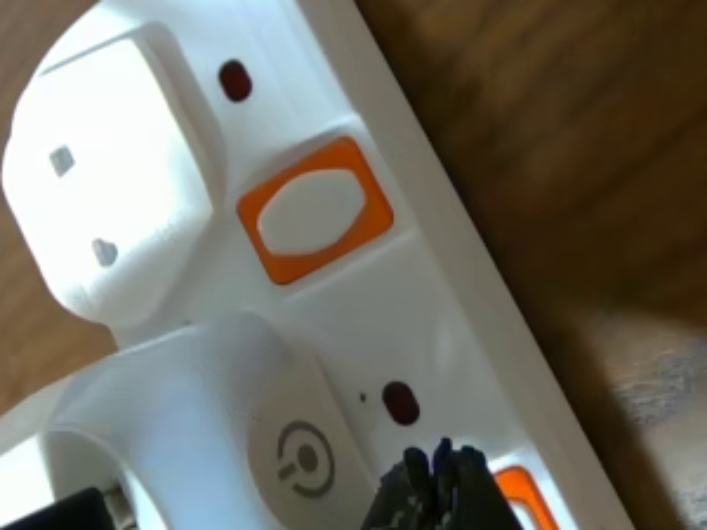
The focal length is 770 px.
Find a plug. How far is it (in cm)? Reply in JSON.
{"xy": [107, 173], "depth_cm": 13.0}
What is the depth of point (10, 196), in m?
0.142
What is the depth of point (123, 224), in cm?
13.0
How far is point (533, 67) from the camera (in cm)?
12.0
